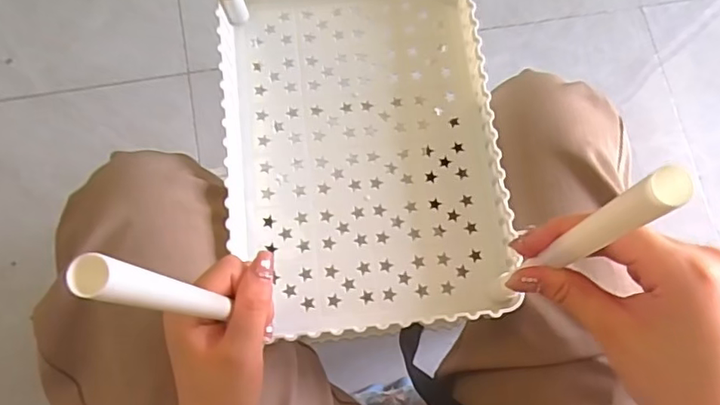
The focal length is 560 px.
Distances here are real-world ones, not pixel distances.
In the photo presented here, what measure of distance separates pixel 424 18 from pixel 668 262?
30.4 cm

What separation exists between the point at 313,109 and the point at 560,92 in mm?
193

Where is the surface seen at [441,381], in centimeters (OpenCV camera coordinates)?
(7.1, 15.6, 48.5)

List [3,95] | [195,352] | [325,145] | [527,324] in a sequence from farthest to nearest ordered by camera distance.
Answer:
[3,95]
[325,145]
[527,324]
[195,352]

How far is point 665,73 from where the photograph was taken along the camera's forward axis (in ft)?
3.217

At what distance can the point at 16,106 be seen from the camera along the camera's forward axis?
0.937m

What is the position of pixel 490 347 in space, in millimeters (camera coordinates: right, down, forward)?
(100, 111, 426)

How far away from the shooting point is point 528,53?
992 millimetres

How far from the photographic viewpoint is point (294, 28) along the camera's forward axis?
1.531ft

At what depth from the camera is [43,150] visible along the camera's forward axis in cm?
93.1

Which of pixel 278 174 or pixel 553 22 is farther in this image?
pixel 553 22

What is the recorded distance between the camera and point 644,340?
240 mm

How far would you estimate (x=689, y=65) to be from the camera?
38.84 inches

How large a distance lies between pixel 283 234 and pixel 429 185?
11.7cm

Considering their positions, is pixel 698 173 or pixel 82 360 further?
pixel 698 173

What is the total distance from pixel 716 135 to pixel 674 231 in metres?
0.198

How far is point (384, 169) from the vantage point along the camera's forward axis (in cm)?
43.4

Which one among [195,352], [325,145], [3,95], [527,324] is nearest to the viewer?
[195,352]

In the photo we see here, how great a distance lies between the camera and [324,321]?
0.403 meters

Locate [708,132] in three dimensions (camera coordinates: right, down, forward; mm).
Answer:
(621, -125, 981)

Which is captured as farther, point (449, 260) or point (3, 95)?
point (3, 95)

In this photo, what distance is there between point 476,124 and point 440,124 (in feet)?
0.093

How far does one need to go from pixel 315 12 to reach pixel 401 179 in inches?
6.32
